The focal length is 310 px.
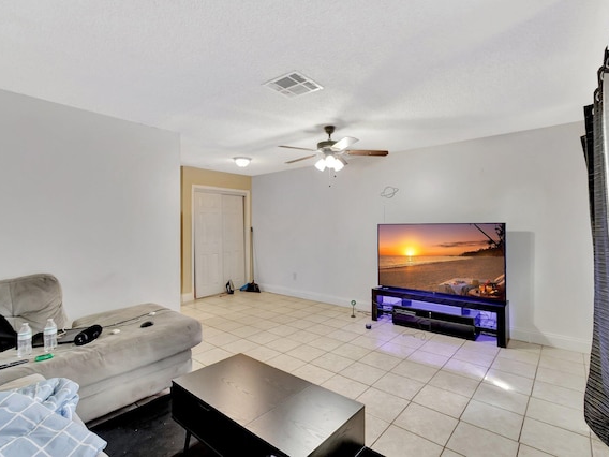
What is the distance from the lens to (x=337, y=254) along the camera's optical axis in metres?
5.24

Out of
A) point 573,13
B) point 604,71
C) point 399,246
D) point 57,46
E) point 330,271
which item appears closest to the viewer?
point 604,71

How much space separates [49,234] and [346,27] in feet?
9.54

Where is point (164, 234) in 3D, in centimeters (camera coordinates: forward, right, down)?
(350, -155, 7)

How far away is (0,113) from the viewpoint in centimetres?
253

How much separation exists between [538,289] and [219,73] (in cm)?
390

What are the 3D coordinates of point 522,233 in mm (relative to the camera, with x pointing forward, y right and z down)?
(3517, 2517, 55)

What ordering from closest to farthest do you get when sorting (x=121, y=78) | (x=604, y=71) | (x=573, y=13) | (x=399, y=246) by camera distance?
(x=604, y=71) → (x=573, y=13) → (x=121, y=78) → (x=399, y=246)

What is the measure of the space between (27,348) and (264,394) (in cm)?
162

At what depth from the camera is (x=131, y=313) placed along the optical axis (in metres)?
2.88

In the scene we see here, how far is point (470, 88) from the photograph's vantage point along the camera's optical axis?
2.44 metres

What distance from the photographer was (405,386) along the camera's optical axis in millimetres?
2618

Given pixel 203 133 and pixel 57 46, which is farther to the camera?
pixel 203 133

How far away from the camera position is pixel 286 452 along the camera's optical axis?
1299 mm

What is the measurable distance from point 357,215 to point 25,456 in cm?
444

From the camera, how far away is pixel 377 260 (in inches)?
182

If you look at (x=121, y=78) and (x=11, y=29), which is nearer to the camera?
(x=11, y=29)

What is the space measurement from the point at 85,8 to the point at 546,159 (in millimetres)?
4179

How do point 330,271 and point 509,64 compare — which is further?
point 330,271

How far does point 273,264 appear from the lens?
628 centimetres

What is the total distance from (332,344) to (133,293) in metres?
2.21

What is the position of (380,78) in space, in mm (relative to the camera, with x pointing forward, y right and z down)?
(2283, 561, -1106)

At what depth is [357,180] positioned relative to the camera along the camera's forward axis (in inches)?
195
